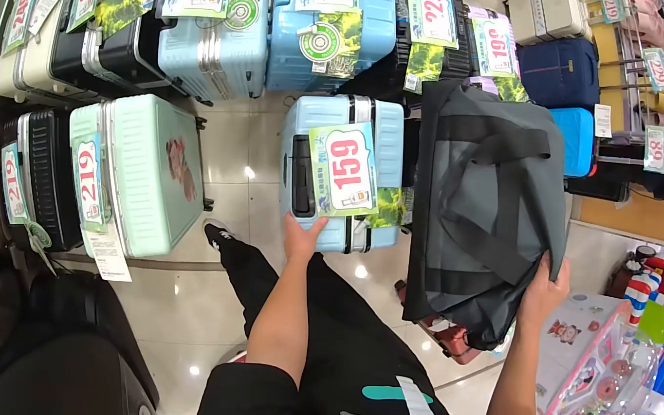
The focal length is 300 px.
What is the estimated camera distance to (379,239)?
2.421 feet

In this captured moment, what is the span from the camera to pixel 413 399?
0.330 metres

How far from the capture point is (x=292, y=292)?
511 millimetres

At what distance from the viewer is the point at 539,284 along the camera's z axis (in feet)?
1.230

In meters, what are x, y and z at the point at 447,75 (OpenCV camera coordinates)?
(0.318, -0.363, 0.725)

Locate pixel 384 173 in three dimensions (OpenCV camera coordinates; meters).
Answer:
(0.126, -0.081, 0.714)

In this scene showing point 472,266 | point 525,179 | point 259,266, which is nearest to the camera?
point 525,179

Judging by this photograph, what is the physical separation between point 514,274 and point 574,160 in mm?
1095

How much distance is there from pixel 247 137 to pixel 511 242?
3.421 feet

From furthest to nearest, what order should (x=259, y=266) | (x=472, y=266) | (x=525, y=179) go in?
(x=259, y=266) > (x=472, y=266) > (x=525, y=179)

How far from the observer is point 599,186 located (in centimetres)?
131.9

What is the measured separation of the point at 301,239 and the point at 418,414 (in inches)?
16.91

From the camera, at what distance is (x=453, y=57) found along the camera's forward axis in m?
0.711

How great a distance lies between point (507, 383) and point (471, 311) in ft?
0.595

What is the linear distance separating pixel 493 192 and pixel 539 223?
0.101 meters

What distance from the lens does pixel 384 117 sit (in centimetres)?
69.3

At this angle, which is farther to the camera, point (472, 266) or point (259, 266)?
point (259, 266)

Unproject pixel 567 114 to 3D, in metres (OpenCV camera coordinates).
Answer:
(1.102, -0.417, 1.032)

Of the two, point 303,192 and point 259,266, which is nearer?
point 303,192

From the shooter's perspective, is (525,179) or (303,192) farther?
(303,192)

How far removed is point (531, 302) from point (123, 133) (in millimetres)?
855

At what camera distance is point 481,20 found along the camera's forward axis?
2.395 feet

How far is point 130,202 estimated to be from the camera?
22.45 inches
